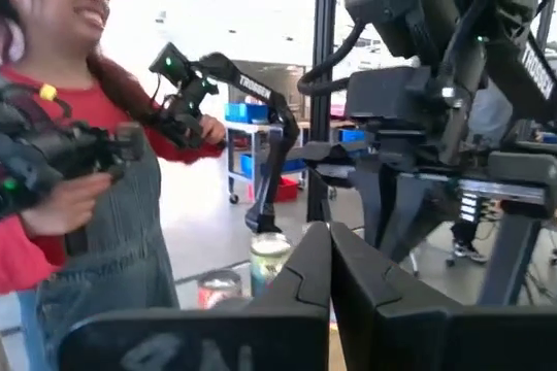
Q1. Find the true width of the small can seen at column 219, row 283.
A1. Best guess: 6.3 centimetres.

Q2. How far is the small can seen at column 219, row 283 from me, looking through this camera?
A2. It's about 48.2 centimetres away.

